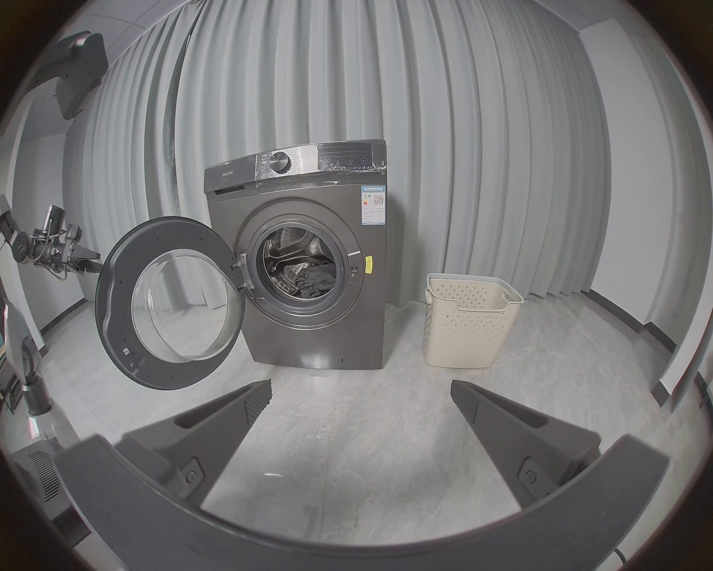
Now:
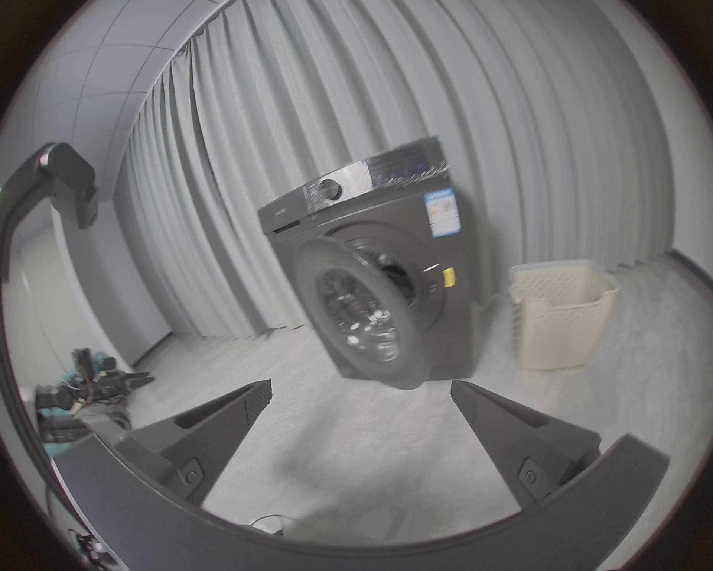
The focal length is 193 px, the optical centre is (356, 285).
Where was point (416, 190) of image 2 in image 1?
[355, 180]
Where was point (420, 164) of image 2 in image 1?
[364, 159]
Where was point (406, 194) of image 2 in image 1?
[345, 182]
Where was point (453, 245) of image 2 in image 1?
[377, 237]
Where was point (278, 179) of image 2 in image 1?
[234, 150]
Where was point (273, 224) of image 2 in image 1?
[216, 184]
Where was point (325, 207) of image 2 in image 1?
[271, 177]
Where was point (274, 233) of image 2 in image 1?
[215, 193]
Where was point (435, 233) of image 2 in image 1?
[363, 221]
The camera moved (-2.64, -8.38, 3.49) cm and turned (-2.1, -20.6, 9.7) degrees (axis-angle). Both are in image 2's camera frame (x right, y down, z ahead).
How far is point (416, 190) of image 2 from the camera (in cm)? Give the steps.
In image 1: (355, 180)
Lens distortion: too large to triangulate
Depth ~ 41.9 cm
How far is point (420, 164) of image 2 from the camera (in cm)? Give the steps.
In image 1: (364, 159)
Lens distortion: too large to triangulate
Depth ~ 38.4 cm
